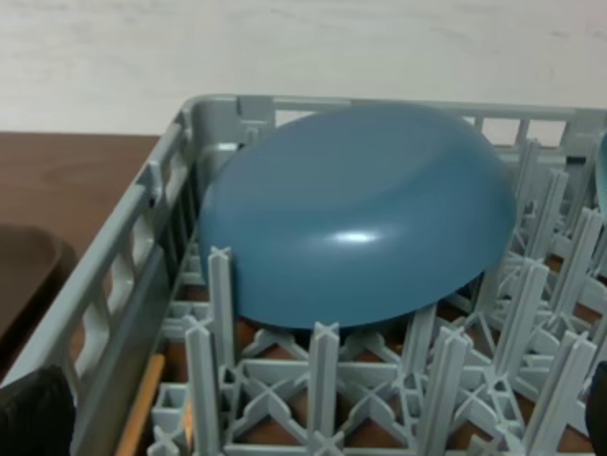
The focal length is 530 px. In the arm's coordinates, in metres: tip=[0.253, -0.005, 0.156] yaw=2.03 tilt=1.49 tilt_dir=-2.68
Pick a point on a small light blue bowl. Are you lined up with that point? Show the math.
Small light blue bowl: at (361, 209)
Spot straight below the gripper: below the picture
Offset right in the picture ≈ 0.021 m
Offset up in the picture ≈ 0.164 m
Picture right, in the arm's axes = (cos(yaw), sin(yaw)) = (cos(2.03), sin(2.03)) = (-0.443, 0.896)
Picture up, in the arm's axes = (-sin(yaw), cos(yaw)) = (-0.896, -0.443)
Move = offset right * picture right + offset up * picture up = 0.021 * (-0.443, 0.896) + 0.164 * (-0.896, -0.443) = (-0.156, -0.054) m
Goal = tip + move = (0.253, -0.005) + (-0.156, -0.054) = (0.097, -0.059) m
Length of the move = sqrt((-0.156)^2 + (-0.054)^2) = 0.165 m
Lined up (within 0.02 m)? 0.165 >= 0.02, so no
